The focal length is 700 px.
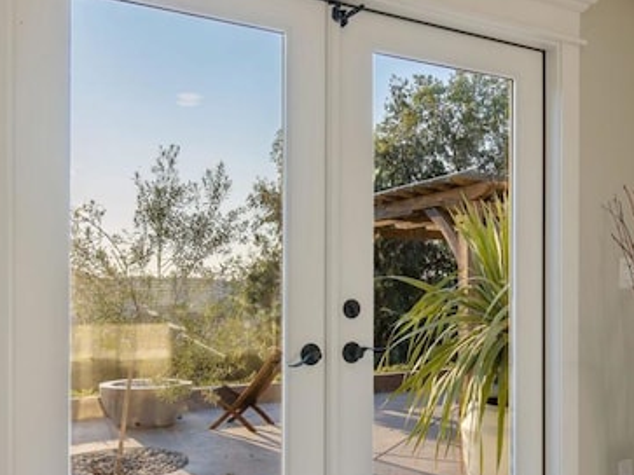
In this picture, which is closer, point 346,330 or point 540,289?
point 346,330

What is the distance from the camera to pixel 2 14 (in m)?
1.84

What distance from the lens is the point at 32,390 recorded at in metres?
1.88

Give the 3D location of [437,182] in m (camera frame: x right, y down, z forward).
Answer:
(0.44, -0.20, 2.55)

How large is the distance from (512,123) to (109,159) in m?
1.53

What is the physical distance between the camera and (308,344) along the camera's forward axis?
2234 millimetres

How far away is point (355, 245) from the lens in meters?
2.35

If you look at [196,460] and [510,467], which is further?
[510,467]

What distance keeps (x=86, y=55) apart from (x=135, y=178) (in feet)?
1.18

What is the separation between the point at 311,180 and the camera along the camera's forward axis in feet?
7.49

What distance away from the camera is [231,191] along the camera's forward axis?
7.17ft

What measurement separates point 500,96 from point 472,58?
0.19 meters

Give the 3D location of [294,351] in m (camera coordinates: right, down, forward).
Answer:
(-0.07, 0.37, 2.22)

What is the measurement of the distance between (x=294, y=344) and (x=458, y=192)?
87cm

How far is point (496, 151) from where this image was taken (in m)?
2.69

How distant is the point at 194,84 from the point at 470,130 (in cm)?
105

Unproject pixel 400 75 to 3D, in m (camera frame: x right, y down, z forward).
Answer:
(0.30, -0.56, 2.49)

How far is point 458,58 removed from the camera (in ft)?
8.53

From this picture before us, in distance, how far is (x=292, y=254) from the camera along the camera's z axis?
224 centimetres

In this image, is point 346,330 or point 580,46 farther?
point 580,46

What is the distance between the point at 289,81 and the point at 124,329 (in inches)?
36.4
